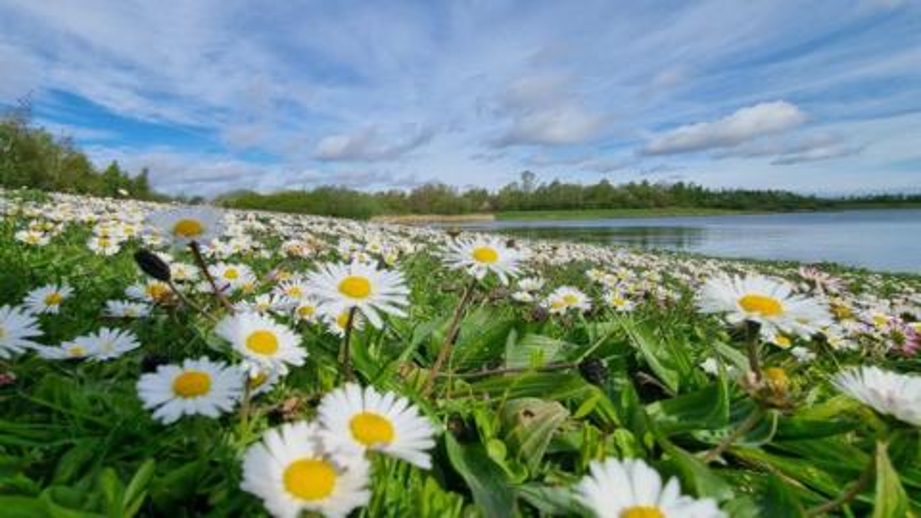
range to the flower stem at (449, 338) (millimetres): 143
viewer distance to the daisy at (764, 306) (millimetres): 122
depth offset the spot at (591, 417) relative to the spot at (96, 423) (millimetres): 22
the spot at (4, 394) distance from viewpoint (millimetres): 133
distance from the flower stem at (449, 338) to the daisy at (764, 306) (millimetres): 65
